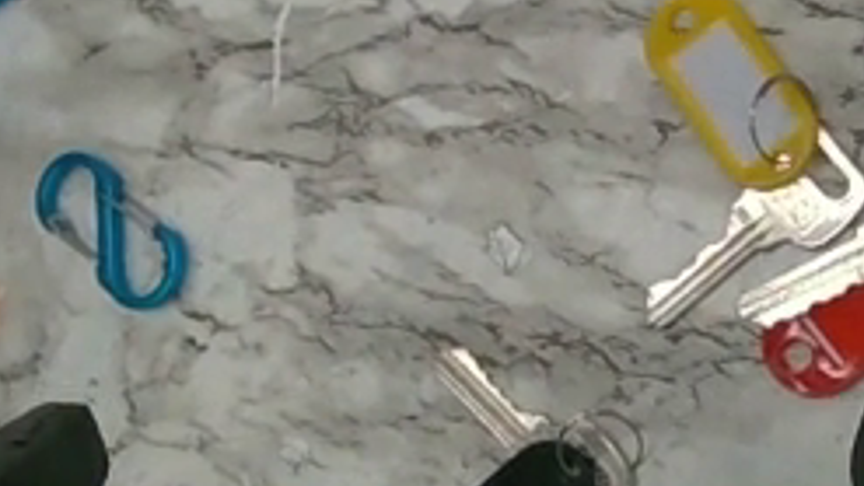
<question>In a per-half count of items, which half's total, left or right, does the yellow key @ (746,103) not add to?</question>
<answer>left</answer>
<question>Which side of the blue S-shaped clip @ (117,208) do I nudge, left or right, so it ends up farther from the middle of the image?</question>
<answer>right</answer>
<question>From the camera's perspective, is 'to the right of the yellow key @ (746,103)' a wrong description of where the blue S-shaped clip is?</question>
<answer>yes</answer>
